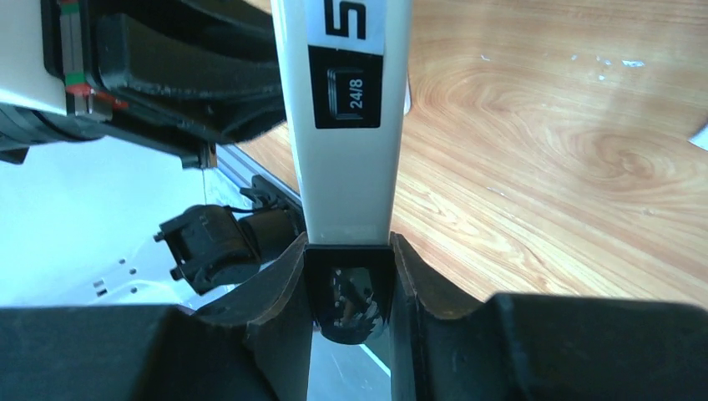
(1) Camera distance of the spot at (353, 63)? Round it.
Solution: The camera is 8 cm from the spot at (353, 63).
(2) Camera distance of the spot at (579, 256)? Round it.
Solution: The camera is 22 cm from the spot at (579, 256).
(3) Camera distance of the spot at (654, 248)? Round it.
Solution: The camera is 19 cm from the spot at (654, 248).
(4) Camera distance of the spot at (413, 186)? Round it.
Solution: The camera is 30 cm from the spot at (413, 186).
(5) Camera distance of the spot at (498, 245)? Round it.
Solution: The camera is 26 cm from the spot at (498, 245).
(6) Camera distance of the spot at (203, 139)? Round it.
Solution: The camera is 18 cm from the spot at (203, 139).
